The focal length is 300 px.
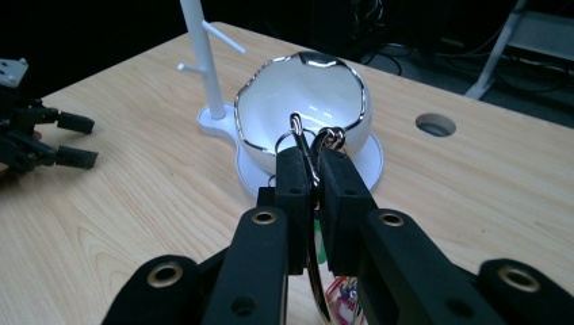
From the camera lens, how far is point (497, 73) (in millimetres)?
1580

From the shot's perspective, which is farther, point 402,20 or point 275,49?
point 402,20

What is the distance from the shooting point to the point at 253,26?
1.533 m

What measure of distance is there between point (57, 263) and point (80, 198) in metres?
0.081

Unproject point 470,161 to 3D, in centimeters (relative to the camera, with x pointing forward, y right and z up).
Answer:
(33.4, 21.0, 0.0)

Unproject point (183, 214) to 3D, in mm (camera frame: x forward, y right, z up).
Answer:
(310, -109, -55)

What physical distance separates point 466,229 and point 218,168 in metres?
0.269

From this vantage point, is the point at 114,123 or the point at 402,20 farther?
the point at 402,20

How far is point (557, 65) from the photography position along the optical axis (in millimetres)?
1538

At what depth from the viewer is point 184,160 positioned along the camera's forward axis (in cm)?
36.8

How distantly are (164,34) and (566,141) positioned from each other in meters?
1.117

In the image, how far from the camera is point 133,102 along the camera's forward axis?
0.471 metres

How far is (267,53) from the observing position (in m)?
0.553

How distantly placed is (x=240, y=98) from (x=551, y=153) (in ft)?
1.168

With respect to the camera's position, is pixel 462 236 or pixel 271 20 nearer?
pixel 462 236

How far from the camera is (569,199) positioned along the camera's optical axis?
29.1cm

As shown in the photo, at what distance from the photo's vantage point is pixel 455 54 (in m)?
1.679

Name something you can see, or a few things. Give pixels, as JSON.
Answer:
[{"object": "key ring", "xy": [312, 156]}]
